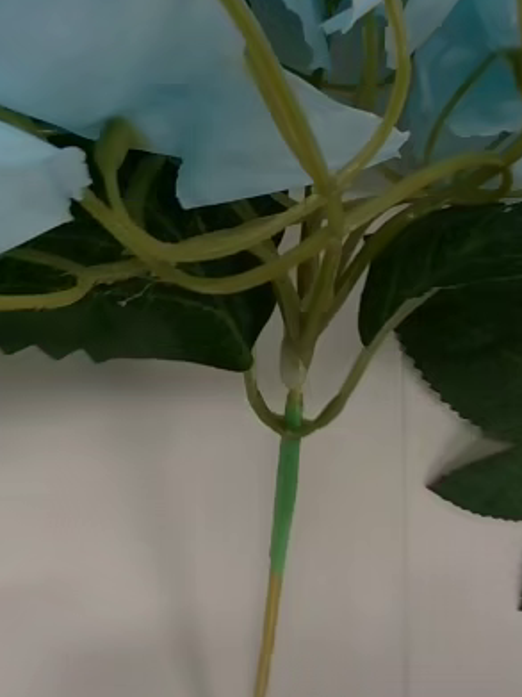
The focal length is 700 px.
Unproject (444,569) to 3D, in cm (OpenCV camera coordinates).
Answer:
(4.9, 5.9, 19.0)

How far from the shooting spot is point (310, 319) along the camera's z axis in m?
0.110

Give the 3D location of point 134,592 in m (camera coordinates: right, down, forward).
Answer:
(-0.029, 0.056, 0.162)

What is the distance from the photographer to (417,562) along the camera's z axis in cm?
18.6

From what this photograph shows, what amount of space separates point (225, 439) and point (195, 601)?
4.2cm

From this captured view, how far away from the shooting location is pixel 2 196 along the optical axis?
2.62 inches

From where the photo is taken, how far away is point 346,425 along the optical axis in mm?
166

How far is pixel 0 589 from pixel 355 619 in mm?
89

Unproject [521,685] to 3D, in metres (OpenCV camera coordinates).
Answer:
(0.077, 0.100, 0.214)

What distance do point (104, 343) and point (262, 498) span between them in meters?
0.084

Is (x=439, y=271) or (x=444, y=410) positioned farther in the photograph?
(x=444, y=410)

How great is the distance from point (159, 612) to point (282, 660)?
0.038 meters

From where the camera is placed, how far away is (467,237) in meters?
0.116

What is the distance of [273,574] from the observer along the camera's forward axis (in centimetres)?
16.6

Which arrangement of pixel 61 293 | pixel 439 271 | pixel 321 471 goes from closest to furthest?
pixel 61 293 → pixel 439 271 → pixel 321 471

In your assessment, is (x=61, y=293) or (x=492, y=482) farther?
(x=492, y=482)

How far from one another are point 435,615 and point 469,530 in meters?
0.026

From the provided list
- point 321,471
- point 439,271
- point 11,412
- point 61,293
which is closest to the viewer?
point 61,293

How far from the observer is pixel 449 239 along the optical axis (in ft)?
0.387

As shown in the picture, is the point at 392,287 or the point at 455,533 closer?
the point at 392,287

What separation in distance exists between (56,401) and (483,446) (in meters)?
0.106

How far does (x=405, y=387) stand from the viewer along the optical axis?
0.168m

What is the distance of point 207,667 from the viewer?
0.574ft
